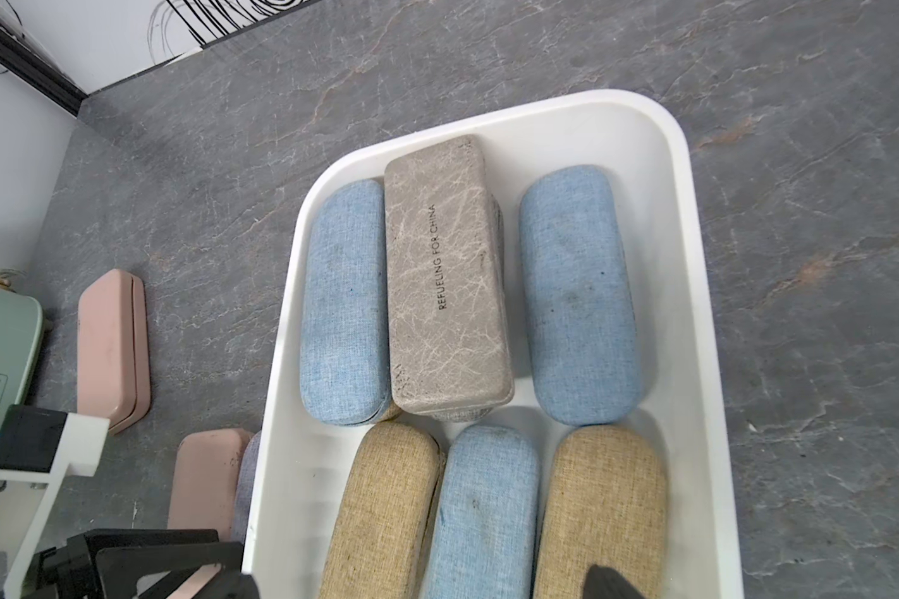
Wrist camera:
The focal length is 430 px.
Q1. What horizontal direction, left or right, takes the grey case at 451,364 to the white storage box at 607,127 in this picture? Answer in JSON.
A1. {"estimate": "right"}

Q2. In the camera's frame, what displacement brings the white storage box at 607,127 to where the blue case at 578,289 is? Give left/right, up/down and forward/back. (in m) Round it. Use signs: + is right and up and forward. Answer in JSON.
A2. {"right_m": -0.02, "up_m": -0.09, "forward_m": 0.00}

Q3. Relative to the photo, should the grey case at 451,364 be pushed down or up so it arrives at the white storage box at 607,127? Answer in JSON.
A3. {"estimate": "up"}

